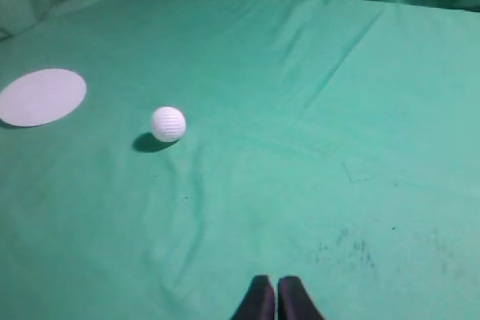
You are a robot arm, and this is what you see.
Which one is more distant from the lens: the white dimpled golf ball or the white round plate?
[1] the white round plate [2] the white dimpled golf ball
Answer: 1
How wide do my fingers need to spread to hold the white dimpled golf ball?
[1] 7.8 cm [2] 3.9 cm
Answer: 2
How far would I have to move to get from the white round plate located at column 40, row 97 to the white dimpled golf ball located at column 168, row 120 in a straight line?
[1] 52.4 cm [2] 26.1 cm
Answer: 2
